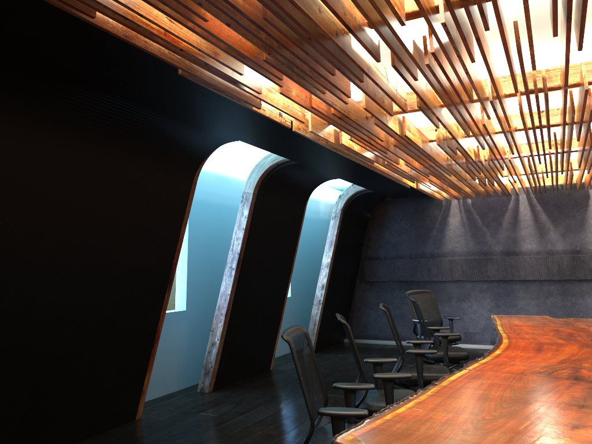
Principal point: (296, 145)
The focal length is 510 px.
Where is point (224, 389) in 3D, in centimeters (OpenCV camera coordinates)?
(-99, 337, 701)

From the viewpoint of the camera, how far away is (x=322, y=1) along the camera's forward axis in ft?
8.35

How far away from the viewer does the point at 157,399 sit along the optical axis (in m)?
6.53

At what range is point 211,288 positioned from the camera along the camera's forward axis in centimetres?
795

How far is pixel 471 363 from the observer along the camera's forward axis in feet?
13.8

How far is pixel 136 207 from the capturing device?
521cm

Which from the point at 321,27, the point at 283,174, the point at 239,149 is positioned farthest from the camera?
the point at 239,149

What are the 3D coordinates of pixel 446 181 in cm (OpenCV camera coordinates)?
(241, 56, 810)

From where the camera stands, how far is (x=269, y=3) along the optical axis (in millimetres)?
2570

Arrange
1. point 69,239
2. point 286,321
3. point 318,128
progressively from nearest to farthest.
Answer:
point 69,239
point 318,128
point 286,321

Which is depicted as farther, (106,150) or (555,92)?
(555,92)

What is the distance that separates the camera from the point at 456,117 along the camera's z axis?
4581 mm

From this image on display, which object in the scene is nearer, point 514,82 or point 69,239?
point 514,82

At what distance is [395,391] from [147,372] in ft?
9.61

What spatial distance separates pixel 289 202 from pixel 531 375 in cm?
476

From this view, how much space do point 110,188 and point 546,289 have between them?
27.5 feet

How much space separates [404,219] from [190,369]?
5669mm

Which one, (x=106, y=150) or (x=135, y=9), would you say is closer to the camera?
(x=135, y=9)

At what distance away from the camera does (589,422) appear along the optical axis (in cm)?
260

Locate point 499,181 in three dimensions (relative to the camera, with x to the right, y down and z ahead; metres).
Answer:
(3.47, 0.61, 8.65)

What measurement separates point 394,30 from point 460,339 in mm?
6272

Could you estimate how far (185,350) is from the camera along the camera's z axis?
7244mm

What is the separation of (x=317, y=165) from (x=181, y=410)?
11.6ft
